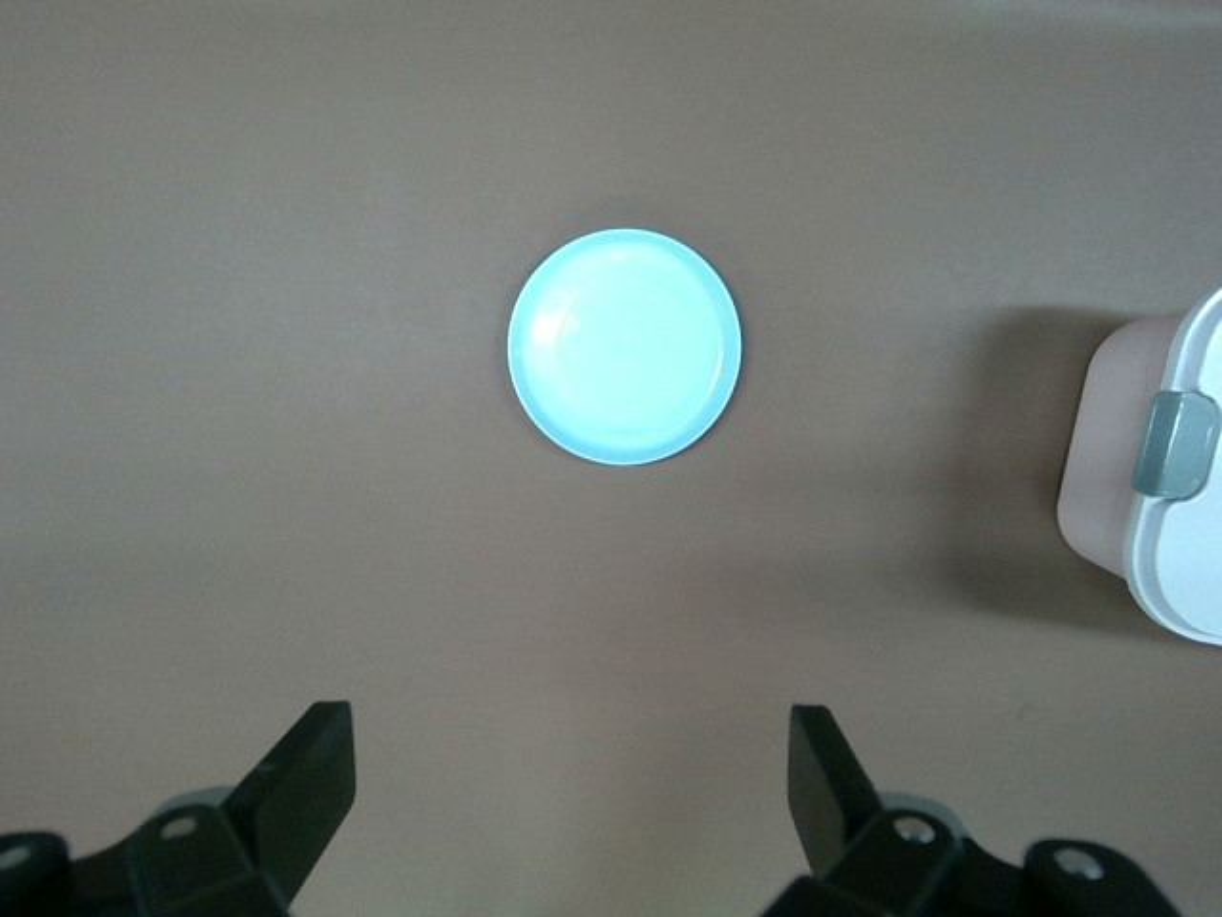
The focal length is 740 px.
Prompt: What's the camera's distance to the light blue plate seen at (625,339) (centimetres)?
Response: That's 59.8 centimetres.

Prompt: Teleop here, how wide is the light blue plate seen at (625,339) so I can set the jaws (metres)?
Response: It measures about 0.185 metres.

